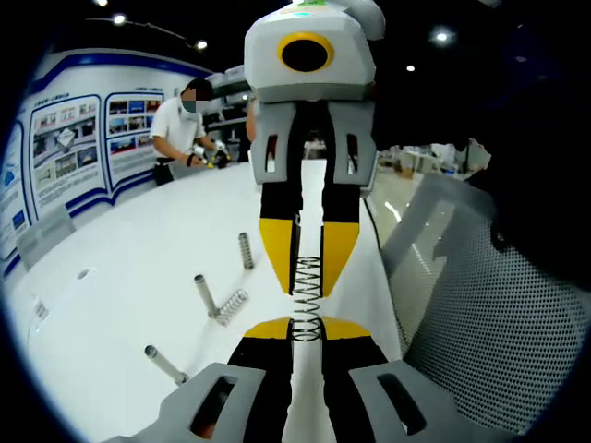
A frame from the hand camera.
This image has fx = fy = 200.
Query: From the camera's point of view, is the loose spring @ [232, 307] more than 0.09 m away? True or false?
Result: true
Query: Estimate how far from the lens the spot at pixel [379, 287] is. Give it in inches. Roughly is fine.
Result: 9 in
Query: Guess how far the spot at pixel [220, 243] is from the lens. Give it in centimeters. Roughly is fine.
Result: 36 cm
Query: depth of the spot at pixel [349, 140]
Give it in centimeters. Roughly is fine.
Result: 11 cm
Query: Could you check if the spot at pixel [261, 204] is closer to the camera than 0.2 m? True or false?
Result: true
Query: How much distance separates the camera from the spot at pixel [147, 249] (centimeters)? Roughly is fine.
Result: 33 cm
